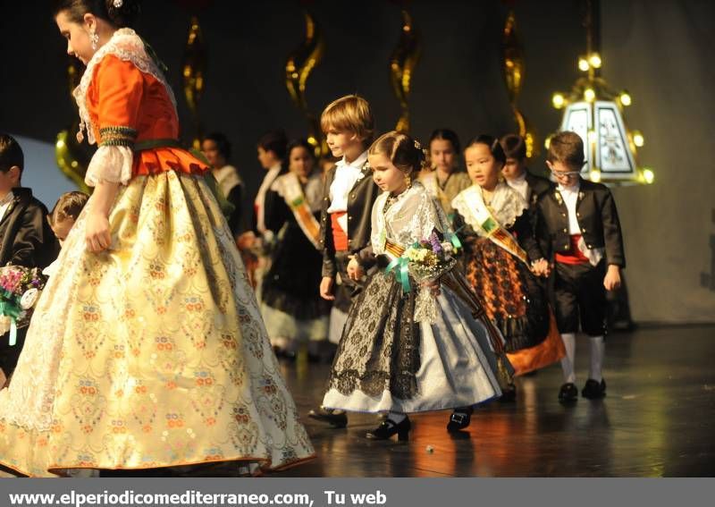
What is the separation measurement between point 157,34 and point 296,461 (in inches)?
380

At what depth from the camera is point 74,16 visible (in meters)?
6.49

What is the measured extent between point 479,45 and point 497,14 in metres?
0.28

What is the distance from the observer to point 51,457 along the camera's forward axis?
20.2 feet

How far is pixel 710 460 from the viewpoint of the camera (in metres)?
7.11

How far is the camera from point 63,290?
6341 millimetres

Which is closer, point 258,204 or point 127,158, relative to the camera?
point 127,158

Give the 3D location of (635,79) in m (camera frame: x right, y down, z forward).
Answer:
(2.11, -1.32, 16.70)

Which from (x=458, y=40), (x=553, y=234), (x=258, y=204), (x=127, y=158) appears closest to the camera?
(x=127, y=158)

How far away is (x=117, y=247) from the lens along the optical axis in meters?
6.30

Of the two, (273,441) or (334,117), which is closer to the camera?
(273,441)

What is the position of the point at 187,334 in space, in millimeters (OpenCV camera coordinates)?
(-480, 229, 6209)

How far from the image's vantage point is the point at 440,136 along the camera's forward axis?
12.1 meters

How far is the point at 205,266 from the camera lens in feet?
20.9

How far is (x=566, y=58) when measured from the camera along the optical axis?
17.1 metres

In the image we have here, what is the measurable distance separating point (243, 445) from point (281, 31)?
34.6 ft

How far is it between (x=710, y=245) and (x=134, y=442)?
1081 cm

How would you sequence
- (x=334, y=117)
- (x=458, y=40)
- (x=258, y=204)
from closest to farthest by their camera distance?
(x=334, y=117) < (x=258, y=204) < (x=458, y=40)

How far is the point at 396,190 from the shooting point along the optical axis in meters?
8.26

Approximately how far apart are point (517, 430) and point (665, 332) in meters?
7.22

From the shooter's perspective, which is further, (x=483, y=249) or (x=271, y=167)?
(x=271, y=167)

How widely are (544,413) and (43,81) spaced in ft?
21.7

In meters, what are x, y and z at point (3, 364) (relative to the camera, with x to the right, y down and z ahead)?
(-1.24, 0.39, 7.71)
